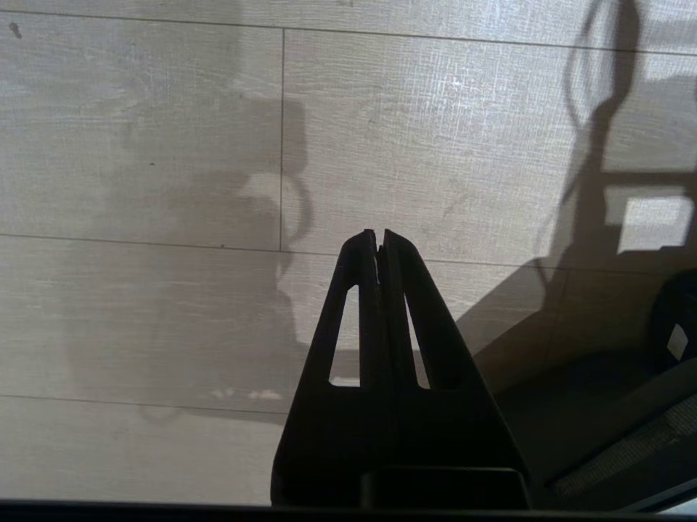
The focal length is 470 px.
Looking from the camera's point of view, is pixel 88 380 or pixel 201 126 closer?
pixel 201 126

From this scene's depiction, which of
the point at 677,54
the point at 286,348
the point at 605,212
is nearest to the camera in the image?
the point at 677,54

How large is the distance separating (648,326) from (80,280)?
57.9cm

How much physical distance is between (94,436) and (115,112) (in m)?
0.376

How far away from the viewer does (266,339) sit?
49.2 centimetres

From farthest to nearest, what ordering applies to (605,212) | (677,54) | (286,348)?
(286,348)
(605,212)
(677,54)

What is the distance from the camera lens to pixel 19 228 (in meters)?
0.445

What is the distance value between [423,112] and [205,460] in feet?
1.509

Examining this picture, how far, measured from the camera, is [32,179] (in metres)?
0.428

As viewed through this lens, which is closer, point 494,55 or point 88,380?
point 494,55

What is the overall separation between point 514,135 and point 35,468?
660 mm

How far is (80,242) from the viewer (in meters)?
0.451

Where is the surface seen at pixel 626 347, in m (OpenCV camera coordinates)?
(0.291, 0.091, 0.497)

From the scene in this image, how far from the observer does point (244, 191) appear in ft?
1.419

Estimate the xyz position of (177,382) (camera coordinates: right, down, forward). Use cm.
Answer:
(-18.8, 13.4, 51.3)

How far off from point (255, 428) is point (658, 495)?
39.6cm

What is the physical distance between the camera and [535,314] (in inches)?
18.99

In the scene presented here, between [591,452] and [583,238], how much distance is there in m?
0.215

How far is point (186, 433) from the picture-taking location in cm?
54.0

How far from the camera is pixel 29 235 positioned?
44.8 cm

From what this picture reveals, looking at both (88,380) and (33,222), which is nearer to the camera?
(33,222)

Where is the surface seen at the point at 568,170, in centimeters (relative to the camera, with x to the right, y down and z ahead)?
(19.7, -8.1, 42.6)

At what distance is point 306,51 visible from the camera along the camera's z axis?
0.388 metres
